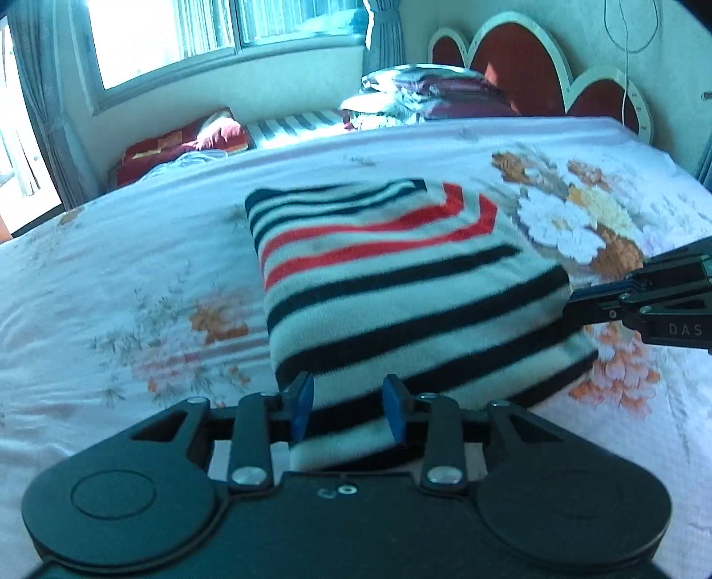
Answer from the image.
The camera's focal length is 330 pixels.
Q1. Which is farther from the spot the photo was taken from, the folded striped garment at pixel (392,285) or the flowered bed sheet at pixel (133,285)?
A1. That would be the flowered bed sheet.

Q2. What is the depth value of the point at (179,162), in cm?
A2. The camera is 75.2 cm from the point at (179,162).

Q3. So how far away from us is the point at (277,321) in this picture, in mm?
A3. Its depth is about 207 mm.

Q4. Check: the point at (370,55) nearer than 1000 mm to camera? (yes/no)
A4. No

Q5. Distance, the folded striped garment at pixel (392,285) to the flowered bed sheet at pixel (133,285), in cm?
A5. Looks like 27.0 cm.

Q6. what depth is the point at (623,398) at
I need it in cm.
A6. Roughly 18.5 cm from the viewpoint.

